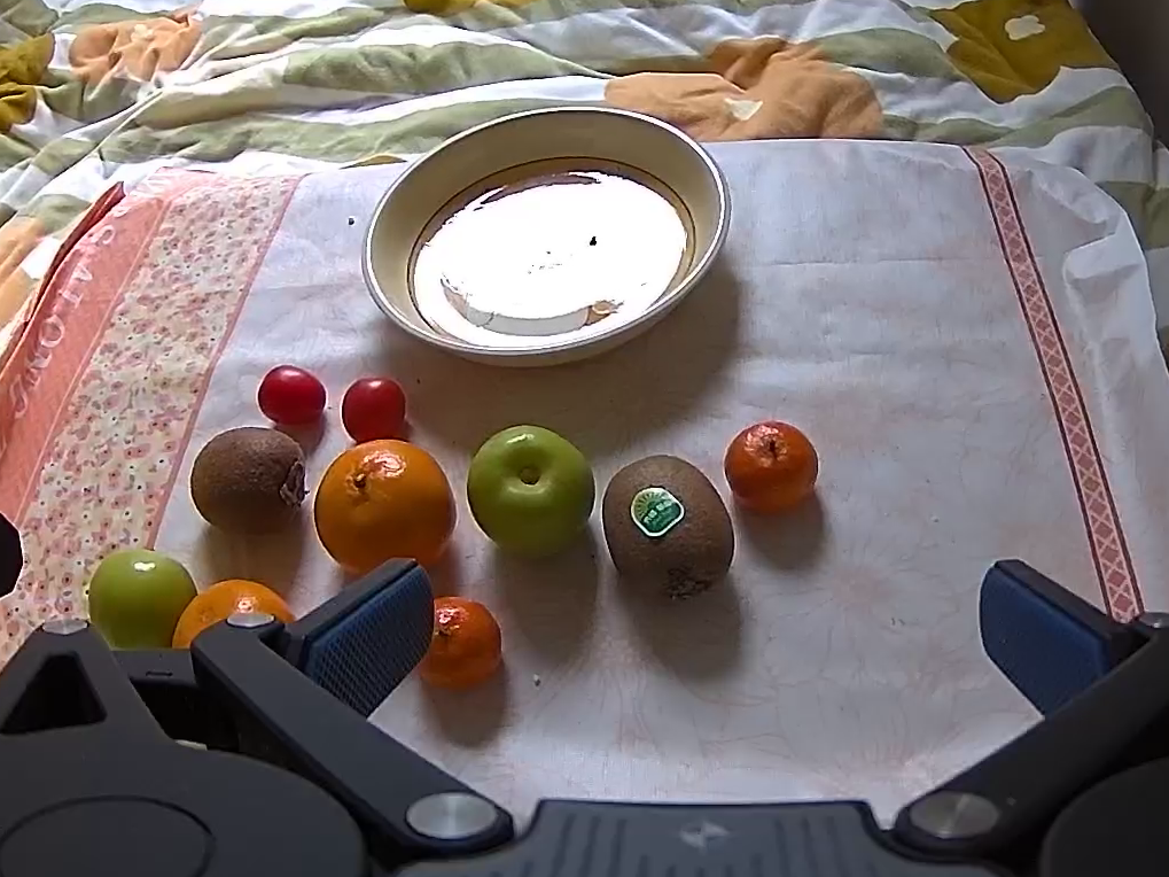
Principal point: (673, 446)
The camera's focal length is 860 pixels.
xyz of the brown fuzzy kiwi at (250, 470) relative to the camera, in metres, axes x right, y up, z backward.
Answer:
(-0.199, -0.046, -0.343)
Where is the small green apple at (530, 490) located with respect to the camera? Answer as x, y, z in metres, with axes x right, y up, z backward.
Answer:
(-0.066, -0.049, -0.329)
